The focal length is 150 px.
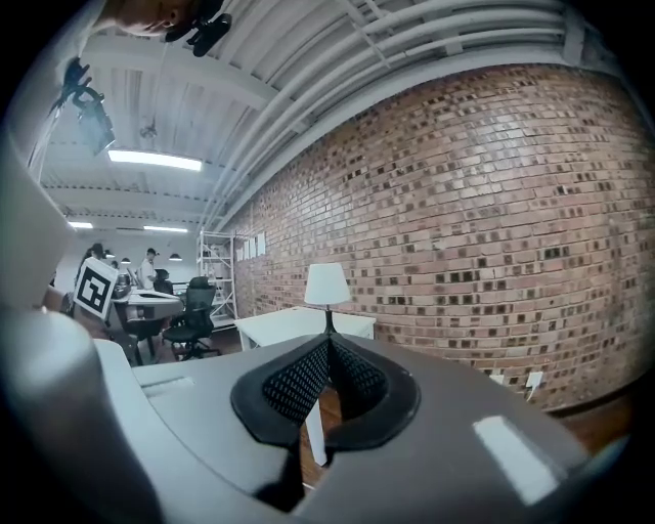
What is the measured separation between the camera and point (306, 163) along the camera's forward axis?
4.671 feet

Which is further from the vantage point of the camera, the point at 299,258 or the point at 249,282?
the point at 249,282

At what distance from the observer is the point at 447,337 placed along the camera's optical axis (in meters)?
0.670

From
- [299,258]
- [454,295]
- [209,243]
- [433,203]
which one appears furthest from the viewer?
[209,243]

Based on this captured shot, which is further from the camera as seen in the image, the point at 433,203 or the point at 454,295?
the point at 433,203

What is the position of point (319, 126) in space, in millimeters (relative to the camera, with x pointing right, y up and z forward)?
(-100, 1374, 1313)

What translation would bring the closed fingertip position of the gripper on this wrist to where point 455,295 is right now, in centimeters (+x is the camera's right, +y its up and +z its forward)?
(66.9, -13.9, 55.8)

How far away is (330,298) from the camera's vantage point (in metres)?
0.622

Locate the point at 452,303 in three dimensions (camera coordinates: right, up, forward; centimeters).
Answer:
(65.2, -23.7, 67.2)

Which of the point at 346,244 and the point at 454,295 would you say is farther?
the point at 346,244

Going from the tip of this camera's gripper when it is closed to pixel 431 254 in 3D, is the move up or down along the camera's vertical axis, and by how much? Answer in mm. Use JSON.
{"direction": "up", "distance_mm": 77}

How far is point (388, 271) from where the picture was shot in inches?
35.93

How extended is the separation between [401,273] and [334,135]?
4.339ft

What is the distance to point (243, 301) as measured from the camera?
2464mm

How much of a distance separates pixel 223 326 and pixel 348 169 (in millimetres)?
3275

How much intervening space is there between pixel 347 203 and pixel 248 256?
1875 mm

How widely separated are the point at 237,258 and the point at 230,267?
13.21 inches

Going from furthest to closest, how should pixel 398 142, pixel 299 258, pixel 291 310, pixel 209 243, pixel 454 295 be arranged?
pixel 209 243
pixel 299 258
pixel 291 310
pixel 398 142
pixel 454 295

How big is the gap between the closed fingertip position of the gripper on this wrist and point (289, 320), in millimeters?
1025

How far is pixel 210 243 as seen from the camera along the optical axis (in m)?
2.763

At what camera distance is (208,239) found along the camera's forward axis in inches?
101.84

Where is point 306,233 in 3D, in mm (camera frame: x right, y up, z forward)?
(-210, 228, 1394)

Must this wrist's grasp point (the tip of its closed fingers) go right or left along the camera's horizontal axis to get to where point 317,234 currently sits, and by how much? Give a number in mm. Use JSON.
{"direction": "left", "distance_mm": 92}

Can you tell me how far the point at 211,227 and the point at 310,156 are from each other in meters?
4.565

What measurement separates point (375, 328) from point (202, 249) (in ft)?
9.788

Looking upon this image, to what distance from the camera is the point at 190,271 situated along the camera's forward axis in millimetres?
3901

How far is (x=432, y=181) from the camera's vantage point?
2.408ft
